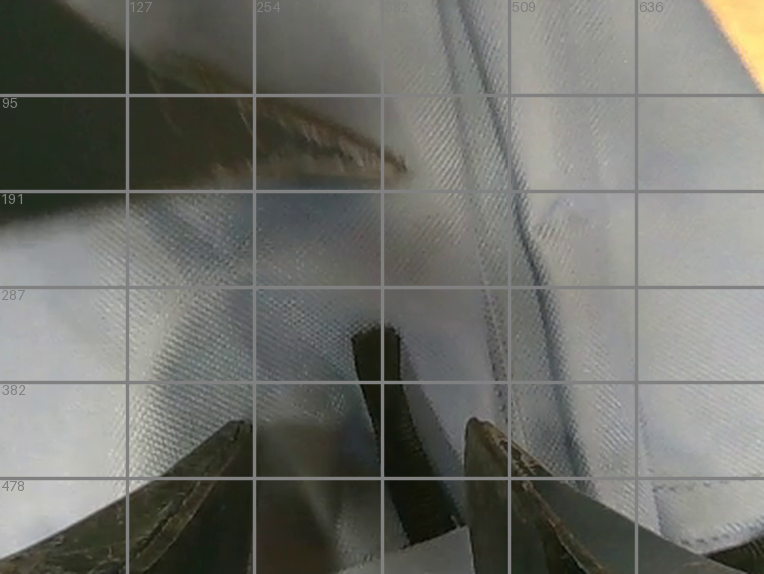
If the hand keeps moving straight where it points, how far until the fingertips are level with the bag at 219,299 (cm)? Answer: 1.7 cm
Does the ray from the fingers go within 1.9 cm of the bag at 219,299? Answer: no
